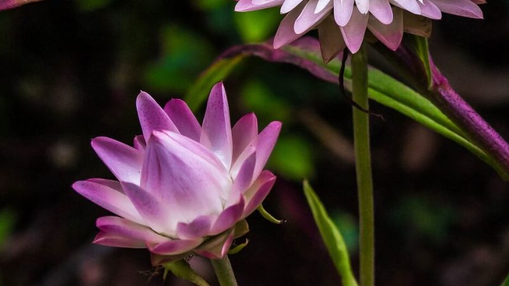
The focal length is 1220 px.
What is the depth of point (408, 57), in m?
0.176
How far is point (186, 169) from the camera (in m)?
0.160
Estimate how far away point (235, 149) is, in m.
0.171
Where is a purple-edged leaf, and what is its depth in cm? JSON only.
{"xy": [331, 74], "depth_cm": 19.8}
